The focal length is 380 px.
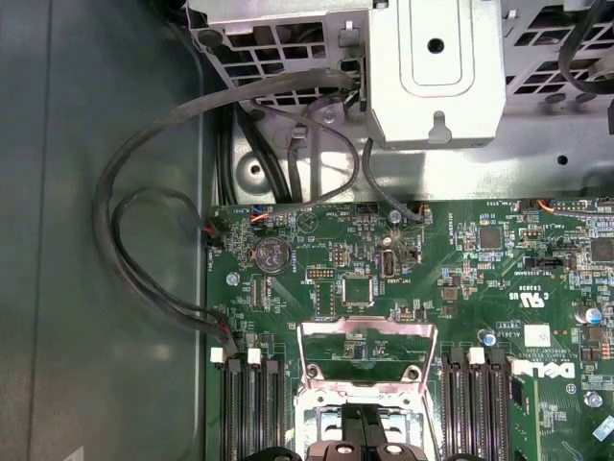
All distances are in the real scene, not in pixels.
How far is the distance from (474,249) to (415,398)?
8.7 cm

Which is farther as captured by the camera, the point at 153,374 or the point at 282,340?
the point at 282,340

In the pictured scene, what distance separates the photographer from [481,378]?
20.1 cm

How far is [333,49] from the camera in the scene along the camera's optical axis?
173mm

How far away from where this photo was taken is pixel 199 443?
0.21 m

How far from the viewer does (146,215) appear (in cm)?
16.7

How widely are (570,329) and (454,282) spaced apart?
65 millimetres

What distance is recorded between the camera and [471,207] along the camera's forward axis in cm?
21.4

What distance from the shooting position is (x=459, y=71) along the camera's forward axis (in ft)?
0.45

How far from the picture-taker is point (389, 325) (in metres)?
0.21

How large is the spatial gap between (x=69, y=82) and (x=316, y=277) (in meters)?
0.15

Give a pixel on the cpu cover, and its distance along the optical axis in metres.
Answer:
(369, 327), 0.214 metres

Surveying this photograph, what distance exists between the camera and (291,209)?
220 millimetres

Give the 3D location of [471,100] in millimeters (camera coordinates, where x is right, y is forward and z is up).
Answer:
(59, 137, 48)

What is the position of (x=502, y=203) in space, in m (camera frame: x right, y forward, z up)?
(0.109, 0.212, 0.017)

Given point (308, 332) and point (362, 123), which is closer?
point (308, 332)

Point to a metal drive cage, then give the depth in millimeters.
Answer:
(436,67), 139 millimeters

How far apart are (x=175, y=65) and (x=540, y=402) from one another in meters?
0.26

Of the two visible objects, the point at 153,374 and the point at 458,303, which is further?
the point at 458,303
